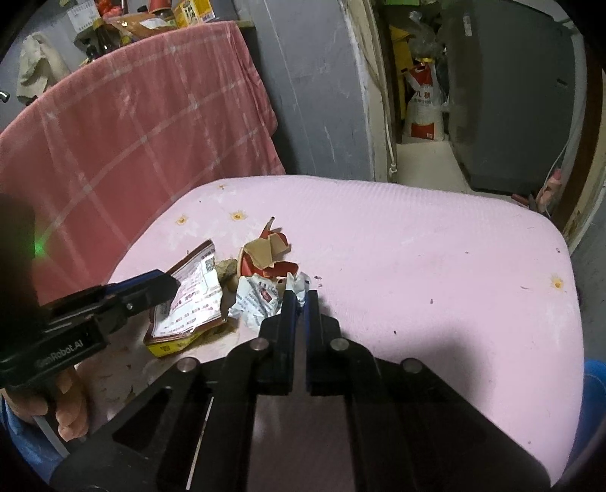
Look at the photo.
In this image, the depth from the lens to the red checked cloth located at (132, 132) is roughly 219 millimetres.
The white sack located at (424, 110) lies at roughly 1028 millimetres from the camera.
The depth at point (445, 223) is 148 millimetres.
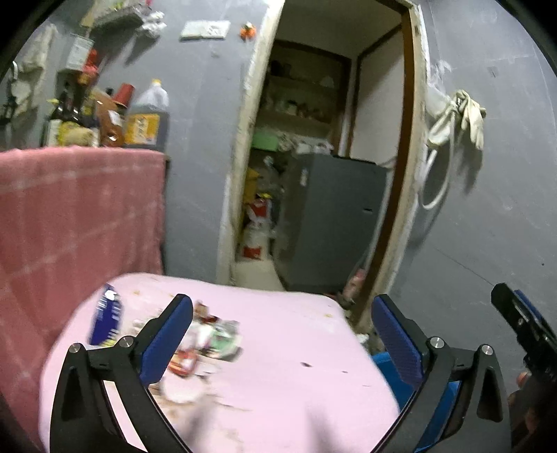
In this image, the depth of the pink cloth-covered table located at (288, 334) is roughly 295 millimetres.
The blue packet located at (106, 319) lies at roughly 205 millimetres from the camera.
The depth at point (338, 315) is 356 millimetres.
